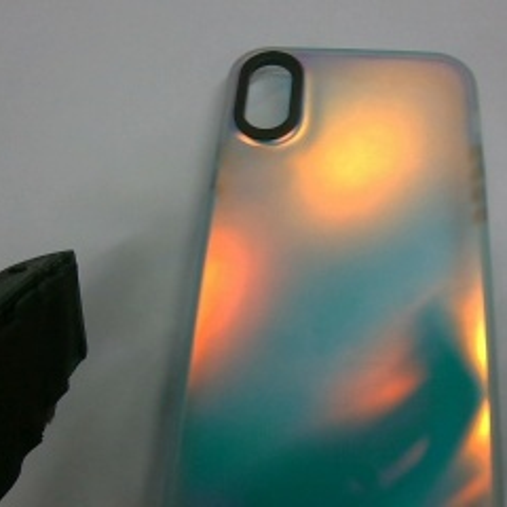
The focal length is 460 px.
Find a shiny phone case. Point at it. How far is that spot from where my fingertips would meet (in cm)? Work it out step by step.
Where the fingertips would meet: pixel (305, 284), depth ~ 11.4 cm
Shiny phone case: pixel (347, 307), depth ~ 11.3 cm
Ahead = object depth - fingertip depth = 11.3 - 11.4 = -0.1 cm
Right of the fingertips ~ 1.0 cm
Down from the fingertips ~ 0.6 cm
Distance = sqrt(ahead**2 + right**2 + down**2) = sqrt((-0.1)**2 + 1.0**2 + 0.6**2) = 1.2 cm
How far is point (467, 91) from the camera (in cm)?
13.6
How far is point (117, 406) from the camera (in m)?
0.118
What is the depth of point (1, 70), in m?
0.154
